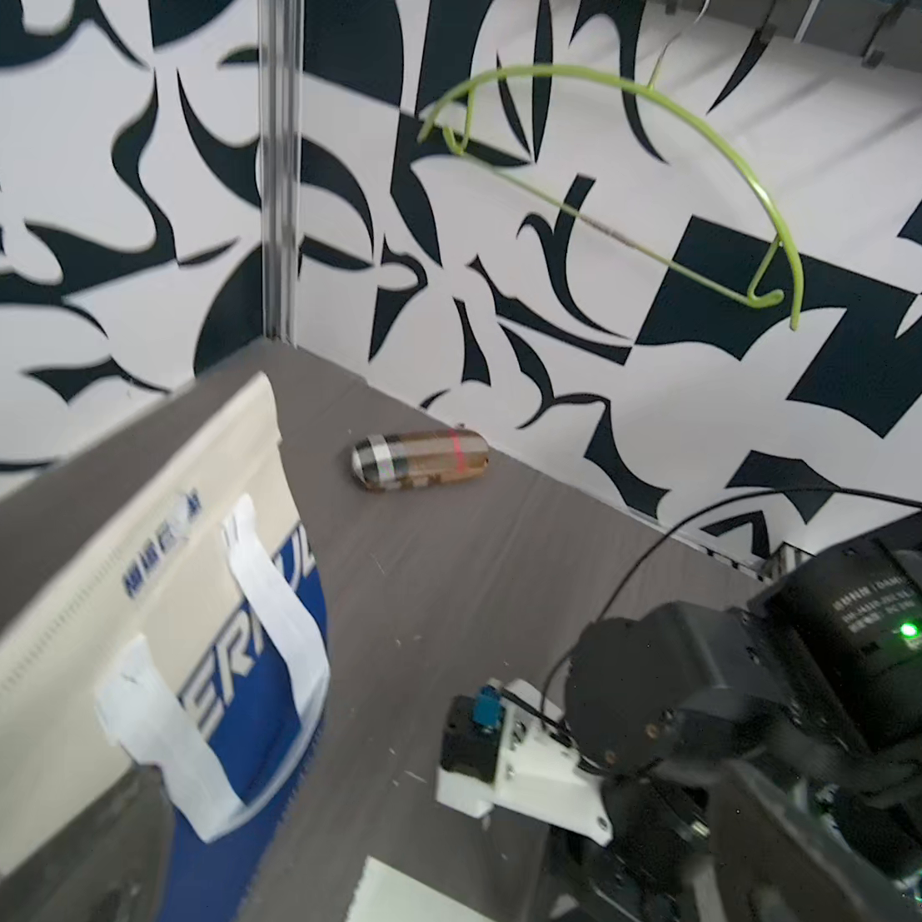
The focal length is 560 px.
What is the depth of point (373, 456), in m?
0.589
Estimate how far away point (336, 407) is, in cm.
70.8
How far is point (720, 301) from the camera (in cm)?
57.4
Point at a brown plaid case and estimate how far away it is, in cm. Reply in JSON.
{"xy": [419, 463], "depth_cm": 60.7}
